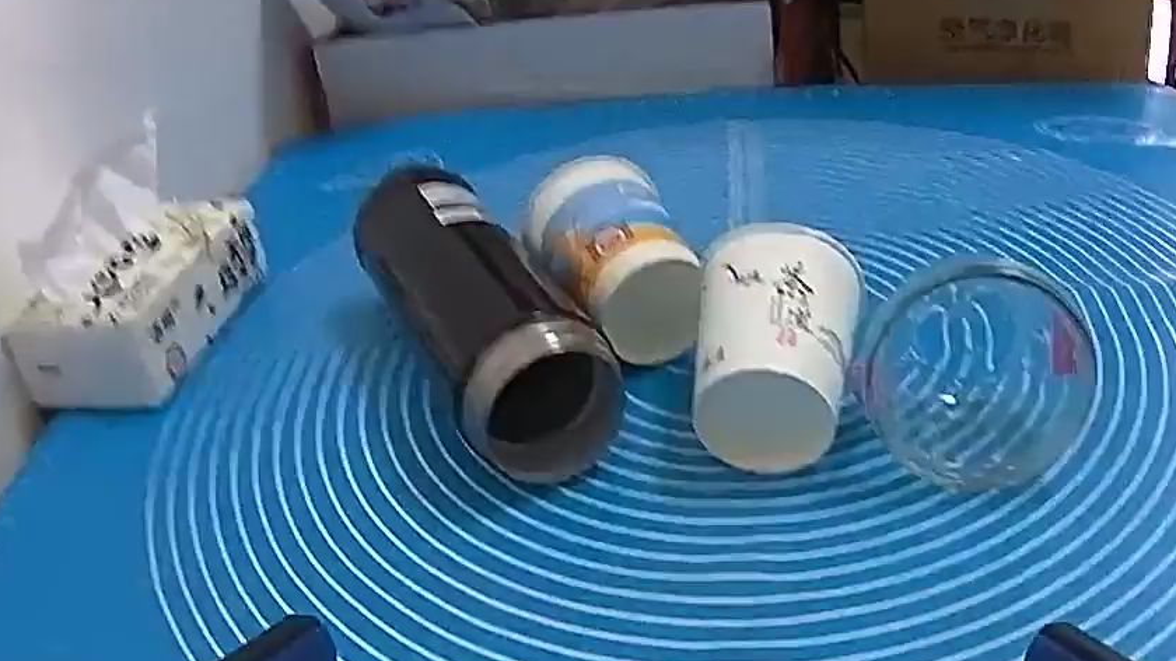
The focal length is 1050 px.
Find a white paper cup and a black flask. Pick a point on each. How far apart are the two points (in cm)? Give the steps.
White paper cup: pixel (783, 291), depth ≈ 38.4 cm
Black flask: pixel (534, 373), depth ≈ 38.8 cm
Difference across the image ≈ 9.7 cm
Depth difference = 38.8 - 38.4 = 0.4 cm
Total distance = √(difference across the image² + depth difference²) = √(9.7² + 0.4²) = 9.7 cm
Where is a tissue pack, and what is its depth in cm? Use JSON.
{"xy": [114, 342], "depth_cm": 43.6}
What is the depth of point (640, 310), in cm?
42.9
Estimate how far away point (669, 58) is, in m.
0.741
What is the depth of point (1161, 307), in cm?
46.0
